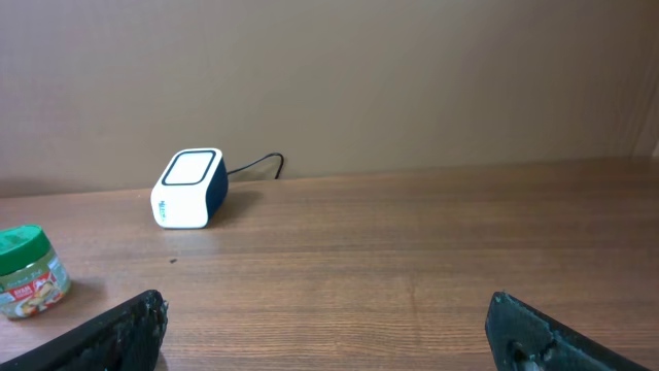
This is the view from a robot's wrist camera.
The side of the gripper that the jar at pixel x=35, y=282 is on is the left.
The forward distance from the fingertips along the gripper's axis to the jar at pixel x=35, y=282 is 8.1 inches.
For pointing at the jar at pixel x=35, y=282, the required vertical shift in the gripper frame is down.
